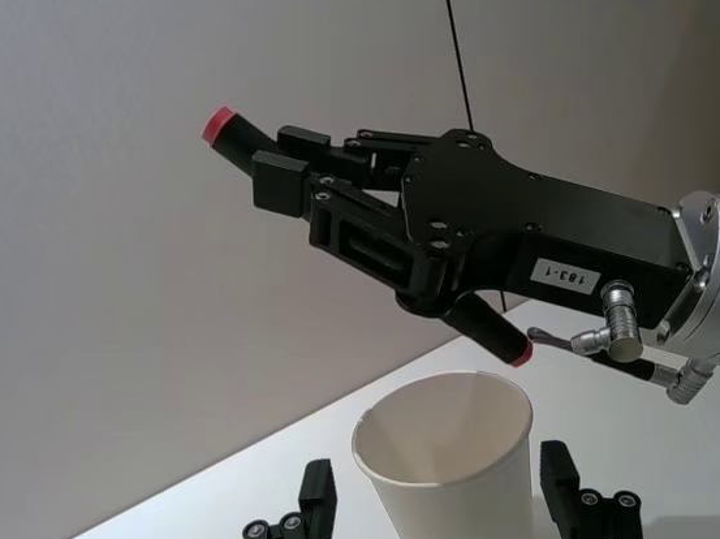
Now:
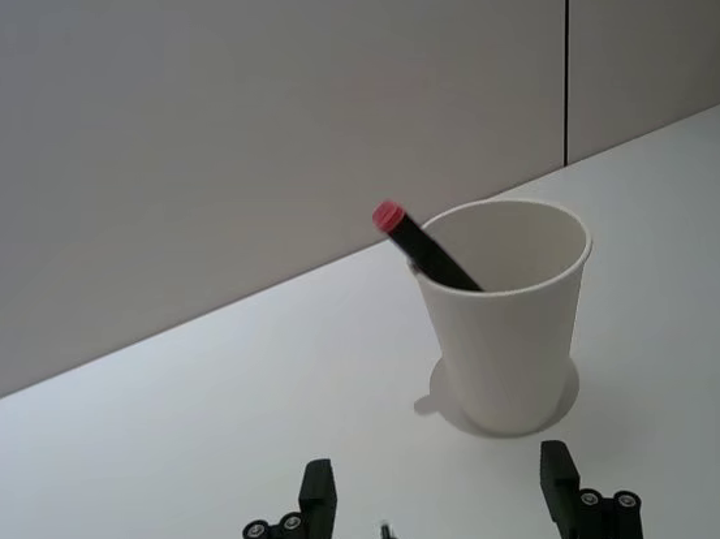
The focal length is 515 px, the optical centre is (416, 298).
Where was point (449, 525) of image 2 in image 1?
out of view
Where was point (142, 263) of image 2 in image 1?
[87, 453]
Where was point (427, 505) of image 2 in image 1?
out of view
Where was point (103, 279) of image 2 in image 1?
[45, 474]
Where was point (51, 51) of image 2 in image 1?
[7, 270]
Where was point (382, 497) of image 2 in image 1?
out of view
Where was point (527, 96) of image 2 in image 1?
hidden
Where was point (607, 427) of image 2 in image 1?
out of view
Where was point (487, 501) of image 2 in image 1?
out of view
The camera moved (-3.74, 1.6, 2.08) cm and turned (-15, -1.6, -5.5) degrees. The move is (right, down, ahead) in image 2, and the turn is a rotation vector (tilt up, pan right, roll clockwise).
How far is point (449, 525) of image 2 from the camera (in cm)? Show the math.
Match in image 1: out of view, so can't triangulate
Depth ≈ 25.5 cm
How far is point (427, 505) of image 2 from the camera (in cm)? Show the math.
Match in image 1: out of view, so can't triangulate
Depth ≈ 26.5 cm
